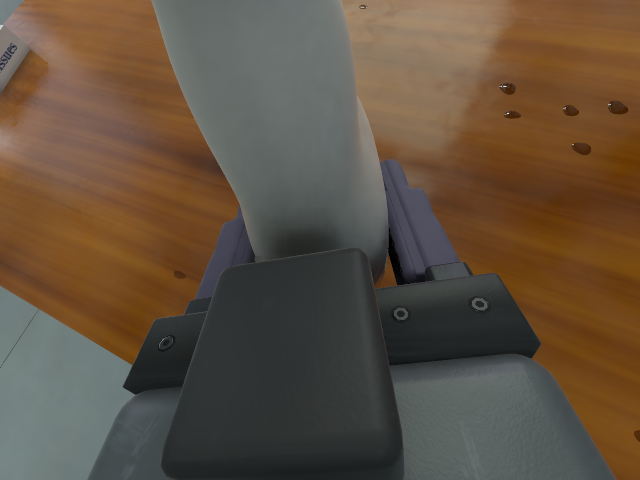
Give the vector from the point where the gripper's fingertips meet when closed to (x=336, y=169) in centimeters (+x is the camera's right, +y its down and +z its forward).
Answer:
(0.2, 0.8, -8.9)

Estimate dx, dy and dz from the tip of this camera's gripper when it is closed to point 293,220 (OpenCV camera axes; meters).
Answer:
(-0.009, 0.020, -0.083)

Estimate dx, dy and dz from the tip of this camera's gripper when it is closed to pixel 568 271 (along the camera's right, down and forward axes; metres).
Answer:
(0.212, 0.052, 0.089)

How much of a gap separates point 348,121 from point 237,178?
0.029m

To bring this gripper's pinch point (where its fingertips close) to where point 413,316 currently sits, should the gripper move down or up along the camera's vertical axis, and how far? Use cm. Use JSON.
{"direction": "down", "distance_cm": 4.2}

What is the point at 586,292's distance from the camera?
0.780 ft

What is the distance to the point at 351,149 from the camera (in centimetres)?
6.9

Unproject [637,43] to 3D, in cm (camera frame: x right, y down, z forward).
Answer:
(33.7, -20.9, 30.2)

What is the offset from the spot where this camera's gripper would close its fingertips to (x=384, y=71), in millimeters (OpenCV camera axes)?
(78, -183, 194)

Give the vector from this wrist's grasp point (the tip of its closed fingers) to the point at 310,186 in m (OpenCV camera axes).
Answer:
(-0.004, 0.012, -0.089)

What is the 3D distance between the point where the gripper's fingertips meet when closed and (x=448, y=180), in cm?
19.0

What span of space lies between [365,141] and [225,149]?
45 millimetres

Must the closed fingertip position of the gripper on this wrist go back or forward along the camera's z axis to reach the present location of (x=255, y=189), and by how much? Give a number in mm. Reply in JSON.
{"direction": "back", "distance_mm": 89}

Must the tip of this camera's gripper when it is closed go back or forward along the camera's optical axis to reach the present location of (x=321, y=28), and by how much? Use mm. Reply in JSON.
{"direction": "back", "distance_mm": 105}

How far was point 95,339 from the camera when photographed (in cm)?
30.4

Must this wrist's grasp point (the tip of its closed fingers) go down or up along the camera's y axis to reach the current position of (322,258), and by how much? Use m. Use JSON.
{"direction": "down", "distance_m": 0.028}

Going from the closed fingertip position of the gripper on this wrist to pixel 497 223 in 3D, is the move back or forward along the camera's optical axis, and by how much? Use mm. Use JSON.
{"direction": "forward", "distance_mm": 112}

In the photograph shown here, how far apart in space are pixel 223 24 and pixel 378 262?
7.7 centimetres

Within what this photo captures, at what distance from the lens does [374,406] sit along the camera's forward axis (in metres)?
0.035

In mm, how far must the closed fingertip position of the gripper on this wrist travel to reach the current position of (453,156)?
208
